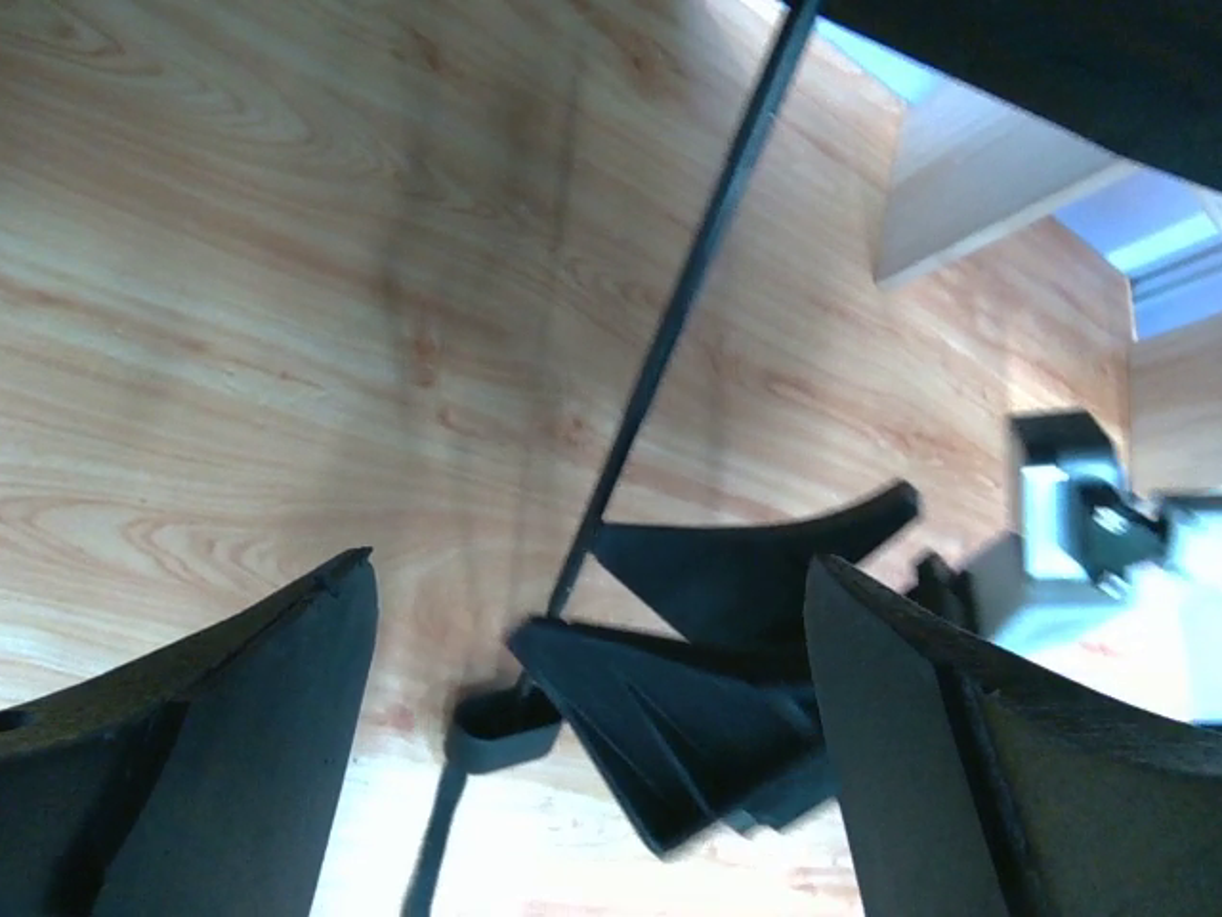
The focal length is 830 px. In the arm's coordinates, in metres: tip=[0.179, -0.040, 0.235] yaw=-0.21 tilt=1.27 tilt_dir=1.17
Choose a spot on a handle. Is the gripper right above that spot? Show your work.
Handle: pixel (499, 725)
Spot straight below the gripper: (281, 659)
Gap right in the image: about 0.096 m
Gap up in the image: about -0.024 m
Image right, in the arm's axes = (cos(yaw), sin(yaw)) = (cos(-0.21), sin(-0.21)) = (0.978, -0.208)
Image up, in the arm's axes = (-sin(yaw), cos(yaw)) = (0.208, 0.978)
Move = gap right * image right + gap up * image up = 0.096 * (0.978, -0.208) + (-0.024) * (0.208, 0.978) = (0.089, -0.043) m
New position = tip + move = (0.179, -0.040) + (0.089, -0.043) = (0.268, -0.083) m
Length of the move = sqrt(0.089^2 + (-0.043)^2) = 0.099 m
Lined up (within 0.02 m)? 0.099 >= 0.02, so no
